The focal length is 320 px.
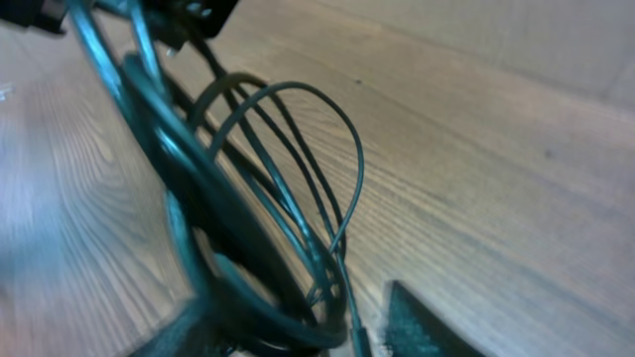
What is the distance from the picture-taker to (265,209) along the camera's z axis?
0.367 m

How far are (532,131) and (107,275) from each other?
0.516 meters

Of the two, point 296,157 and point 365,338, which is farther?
point 296,157

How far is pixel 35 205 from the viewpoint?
44.9 centimetres

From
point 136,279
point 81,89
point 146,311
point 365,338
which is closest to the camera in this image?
point 365,338

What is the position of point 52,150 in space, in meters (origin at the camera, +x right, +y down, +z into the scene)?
(-0.443, -0.045, 0.537)

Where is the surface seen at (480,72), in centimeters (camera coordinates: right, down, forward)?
(24.7, -15.4, 47.5)

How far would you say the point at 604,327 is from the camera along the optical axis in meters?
0.241

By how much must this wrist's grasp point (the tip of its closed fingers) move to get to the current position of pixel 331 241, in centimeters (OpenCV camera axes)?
(1.8, 3.1, 23.0)

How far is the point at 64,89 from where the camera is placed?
0.686 meters

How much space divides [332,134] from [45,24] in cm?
32.9

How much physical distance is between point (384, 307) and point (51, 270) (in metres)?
0.376

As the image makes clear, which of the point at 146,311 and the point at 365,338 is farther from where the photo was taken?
the point at 146,311

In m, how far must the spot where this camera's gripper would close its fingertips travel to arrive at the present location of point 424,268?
0.230

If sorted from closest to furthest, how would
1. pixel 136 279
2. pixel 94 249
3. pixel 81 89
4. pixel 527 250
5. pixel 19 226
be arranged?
pixel 527 250, pixel 136 279, pixel 94 249, pixel 19 226, pixel 81 89

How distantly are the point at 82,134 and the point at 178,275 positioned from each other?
38.3cm

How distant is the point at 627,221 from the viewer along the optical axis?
0.955ft

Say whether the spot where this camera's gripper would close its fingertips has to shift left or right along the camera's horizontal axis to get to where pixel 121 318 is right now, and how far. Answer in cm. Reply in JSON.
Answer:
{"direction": "left", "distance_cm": 19.0}

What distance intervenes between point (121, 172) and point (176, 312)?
0.842 feet

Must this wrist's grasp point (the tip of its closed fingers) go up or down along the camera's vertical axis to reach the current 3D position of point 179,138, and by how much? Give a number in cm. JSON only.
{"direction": "up", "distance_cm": 4.3}

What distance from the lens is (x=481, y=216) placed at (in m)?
0.319

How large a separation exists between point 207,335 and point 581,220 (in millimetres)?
360

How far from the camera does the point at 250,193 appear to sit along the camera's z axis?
0.388 m

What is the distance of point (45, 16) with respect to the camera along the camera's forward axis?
5.67 inches

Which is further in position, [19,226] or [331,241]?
[19,226]

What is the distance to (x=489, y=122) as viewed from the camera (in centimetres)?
40.4

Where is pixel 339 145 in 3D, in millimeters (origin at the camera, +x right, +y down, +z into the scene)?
(33, -41, 424)
